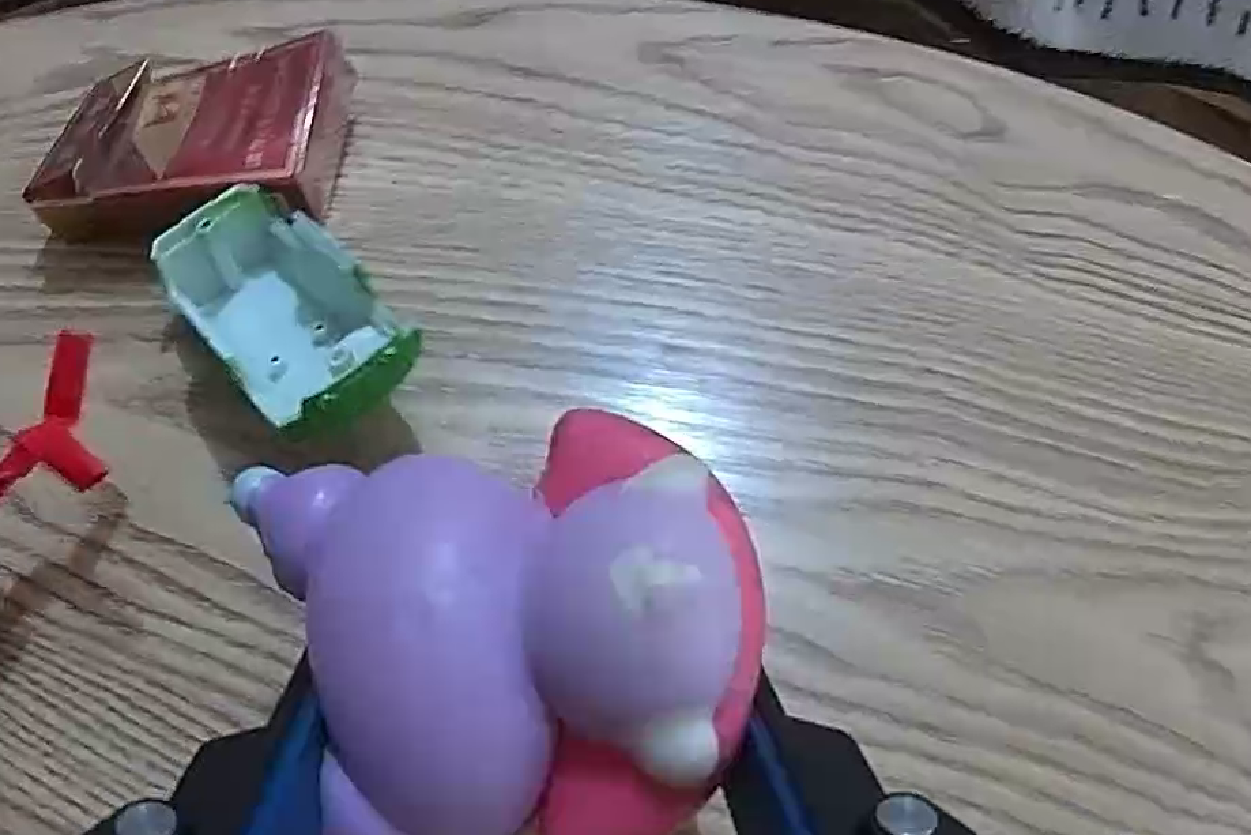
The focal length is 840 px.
In top-left-origin pixel coordinates, would checking whether the y of the red cigarette pack is below the y of the green toy car shell numerically return true?
A. no
B. yes

B

If someone accidentally deleted half the image and the green toy car shell survived, which half went, right or left?
A. left
B. right

B

If you crop this photo from the top edge downward, is the red cigarette pack the last of the two to be cut away, compared with the green toy car shell?
A. no
B. yes

A

In a right-to-left scan of the image, is the green toy car shell met before or after the midpoint?
A. after
B. before

A

